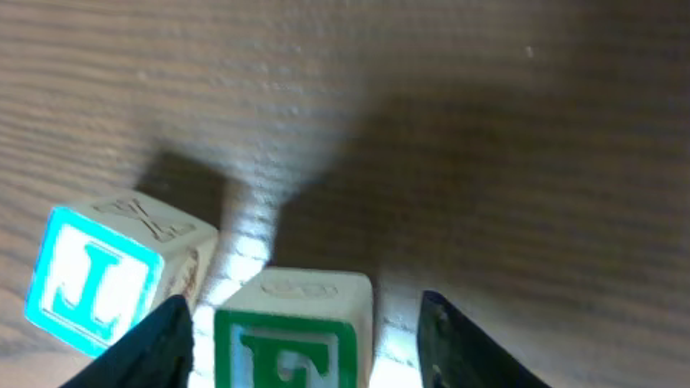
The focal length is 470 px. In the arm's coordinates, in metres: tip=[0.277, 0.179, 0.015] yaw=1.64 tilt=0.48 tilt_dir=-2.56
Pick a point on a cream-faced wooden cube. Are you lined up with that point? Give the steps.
Cream-faced wooden cube: at (125, 252)
Going straight down, the gripper lands at: (294, 335)
Gap right in the image ≈ -0.037 m
Gap up in the image ≈ 0.016 m
Image right, in the arm's axes = (cos(yaw), sin(yaw)) = (cos(1.64), sin(1.64)) = (-0.069, 0.998)
Image up, in the arm's axes = (-sin(yaw), cos(yaw)) = (-0.998, -0.069)
Move = gap right * image right + gap up * image up = -0.037 * (-0.069, 0.998) + 0.016 * (-0.998, -0.069) = (-0.013, -0.038) m
New position = tip + move = (0.277, 0.179) + (-0.013, -0.038) = (0.264, 0.141) m
Length of the move = sqrt((-0.013)^2 + (-0.038)^2) = 0.040 m
Lined up (within 0.02 m)? 0.040 >= 0.02, so no
